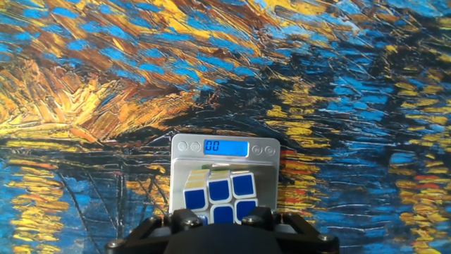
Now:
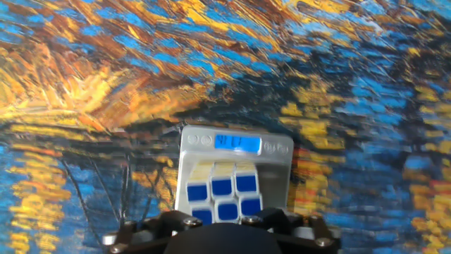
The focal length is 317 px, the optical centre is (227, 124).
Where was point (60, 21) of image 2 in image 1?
[47, 37]
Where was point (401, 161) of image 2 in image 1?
[386, 157]
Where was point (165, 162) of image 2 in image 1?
[157, 169]
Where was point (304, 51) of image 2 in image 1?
[284, 53]
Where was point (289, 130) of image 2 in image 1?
[275, 131]
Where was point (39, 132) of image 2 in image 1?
[33, 146]
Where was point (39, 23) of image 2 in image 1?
[26, 40]
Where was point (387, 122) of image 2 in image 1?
[370, 118]
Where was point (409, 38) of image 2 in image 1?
[386, 35]
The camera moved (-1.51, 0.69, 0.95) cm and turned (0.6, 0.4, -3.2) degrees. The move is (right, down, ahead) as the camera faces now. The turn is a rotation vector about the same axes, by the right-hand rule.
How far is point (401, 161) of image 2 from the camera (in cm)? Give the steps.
Match in image 1: (386, 157)
Lens distortion: small
Corrected for the turn = (386, 157) rotated by (-0.6, -0.4, 3.2) degrees = (381, 169)
Shift in x = 381 - 401 = -20 px
Pixels from centre = 381 - 227 = 154 px
Depth = (focal length · move right - pixels from centre · move ahead) / shift = (317 · (-1.51) - 154 · 0.95) / (-20) = (-478.67 - 146.3) / (-20) = -624.97 / (-20) = 31.2 cm
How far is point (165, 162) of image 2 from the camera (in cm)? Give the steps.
Match in image 1: (157, 169)
Lens distortion: small
Corrected for the turn = (157, 169) rotated by (-0.6, -0.4, 3.2) degrees = (152, 168)
Shift in x = 152 - 165 = -13 px
Pixels from centre = 152 - 227 = -75 px
Depth = (focal length · move right - pixels from centre · move ahead) / shift = (317 · (-1.51) - (-75) · 0.95) / (-13) = (-478.67 - (-71.25)) / (-13) = -407.42 / (-13) = 31.3 cm
